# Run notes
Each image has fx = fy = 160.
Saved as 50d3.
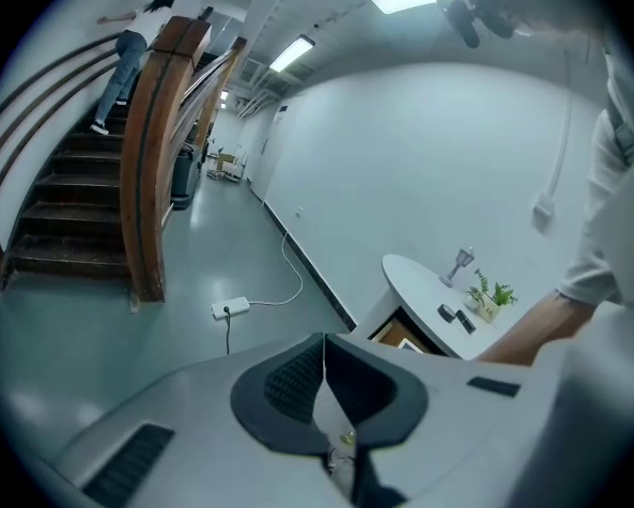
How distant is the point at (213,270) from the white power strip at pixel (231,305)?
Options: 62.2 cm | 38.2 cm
38.2 cm

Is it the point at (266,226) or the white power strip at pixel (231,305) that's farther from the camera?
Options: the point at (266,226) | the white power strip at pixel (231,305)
the point at (266,226)

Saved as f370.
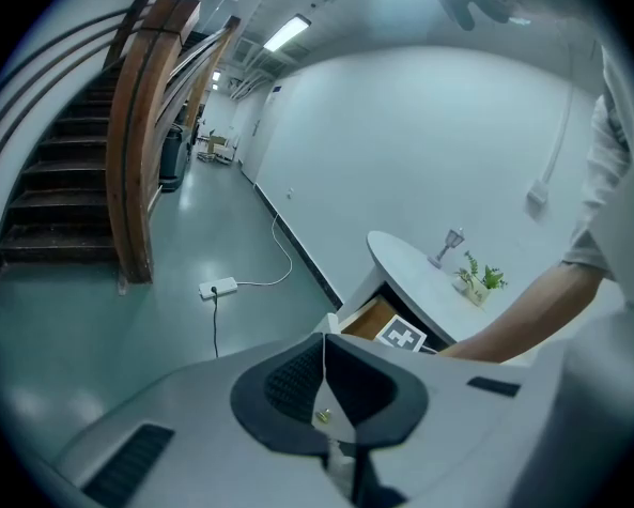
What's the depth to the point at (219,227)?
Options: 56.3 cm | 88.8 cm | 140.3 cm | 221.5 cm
140.3 cm

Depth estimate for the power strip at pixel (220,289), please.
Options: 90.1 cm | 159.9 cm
90.1 cm

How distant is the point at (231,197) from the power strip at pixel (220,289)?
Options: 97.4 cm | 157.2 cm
157.2 cm

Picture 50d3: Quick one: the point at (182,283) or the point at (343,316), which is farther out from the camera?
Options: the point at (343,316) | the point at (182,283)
the point at (343,316)

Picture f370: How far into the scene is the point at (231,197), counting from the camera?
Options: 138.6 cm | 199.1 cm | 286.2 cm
199.1 cm

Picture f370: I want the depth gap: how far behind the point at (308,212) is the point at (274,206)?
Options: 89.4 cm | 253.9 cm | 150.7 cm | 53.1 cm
53.1 cm

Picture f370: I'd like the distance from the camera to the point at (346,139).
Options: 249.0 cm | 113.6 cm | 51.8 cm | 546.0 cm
113.6 cm

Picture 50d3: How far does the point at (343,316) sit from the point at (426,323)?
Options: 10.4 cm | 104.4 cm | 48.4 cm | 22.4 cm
104.4 cm

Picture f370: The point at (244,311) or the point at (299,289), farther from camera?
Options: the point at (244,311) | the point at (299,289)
the point at (299,289)

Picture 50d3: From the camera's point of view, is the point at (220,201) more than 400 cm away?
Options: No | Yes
No

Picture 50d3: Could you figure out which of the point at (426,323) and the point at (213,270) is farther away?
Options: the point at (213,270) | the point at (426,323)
the point at (213,270)

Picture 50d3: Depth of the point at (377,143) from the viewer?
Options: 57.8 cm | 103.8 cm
103.8 cm

